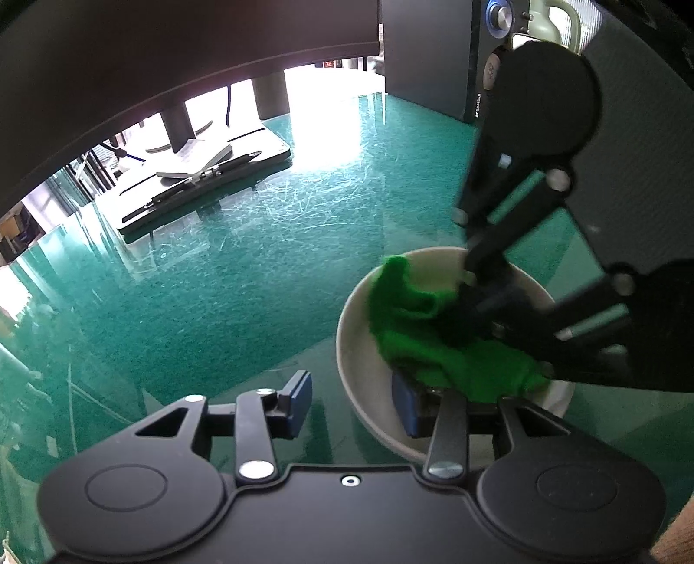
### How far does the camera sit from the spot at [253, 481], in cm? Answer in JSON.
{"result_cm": 6}

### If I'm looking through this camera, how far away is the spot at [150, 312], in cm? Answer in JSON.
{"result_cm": 21}

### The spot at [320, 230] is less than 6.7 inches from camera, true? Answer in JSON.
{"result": false}

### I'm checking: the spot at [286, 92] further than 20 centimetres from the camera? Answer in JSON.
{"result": true}

